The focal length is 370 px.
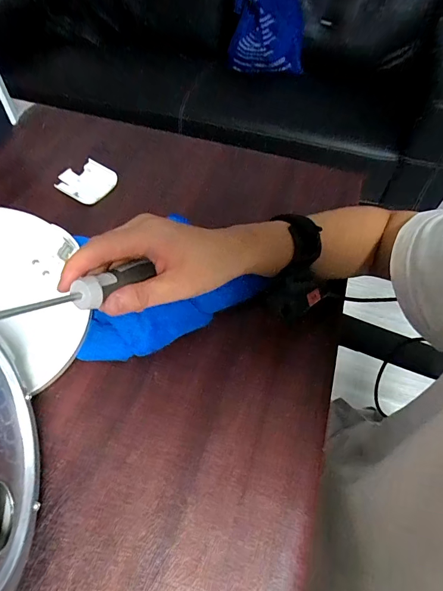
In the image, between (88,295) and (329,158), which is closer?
(88,295)

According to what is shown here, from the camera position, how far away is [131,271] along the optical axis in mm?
269

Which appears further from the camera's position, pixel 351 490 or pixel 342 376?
pixel 342 376

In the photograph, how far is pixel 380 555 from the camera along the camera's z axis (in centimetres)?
27.9

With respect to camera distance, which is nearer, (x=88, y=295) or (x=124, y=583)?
(x=88, y=295)

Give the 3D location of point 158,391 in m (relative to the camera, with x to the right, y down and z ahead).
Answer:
(-0.063, 0.096, 0.369)

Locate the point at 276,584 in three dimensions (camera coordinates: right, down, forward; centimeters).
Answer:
(4.2, 22.1, 28.2)

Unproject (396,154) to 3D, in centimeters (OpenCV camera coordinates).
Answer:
(66.2, -53.6, 139.6)

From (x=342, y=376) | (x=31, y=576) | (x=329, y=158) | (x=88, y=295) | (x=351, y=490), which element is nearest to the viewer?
(x=88, y=295)

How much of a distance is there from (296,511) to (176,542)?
3.99 inches

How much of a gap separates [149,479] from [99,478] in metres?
0.04

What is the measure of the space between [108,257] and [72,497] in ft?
0.69

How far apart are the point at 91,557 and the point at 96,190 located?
0.44 meters

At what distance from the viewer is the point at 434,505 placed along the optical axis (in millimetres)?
229

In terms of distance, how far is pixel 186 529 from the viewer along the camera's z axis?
300mm

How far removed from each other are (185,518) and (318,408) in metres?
0.16

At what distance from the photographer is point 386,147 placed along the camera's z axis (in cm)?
137.1

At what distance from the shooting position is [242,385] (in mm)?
375

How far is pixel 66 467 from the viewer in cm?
32.3

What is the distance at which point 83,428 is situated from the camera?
34.5cm

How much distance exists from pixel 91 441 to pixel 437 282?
327 millimetres

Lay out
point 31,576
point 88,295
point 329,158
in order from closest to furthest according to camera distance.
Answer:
point 88,295, point 31,576, point 329,158

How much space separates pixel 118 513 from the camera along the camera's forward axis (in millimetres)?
305
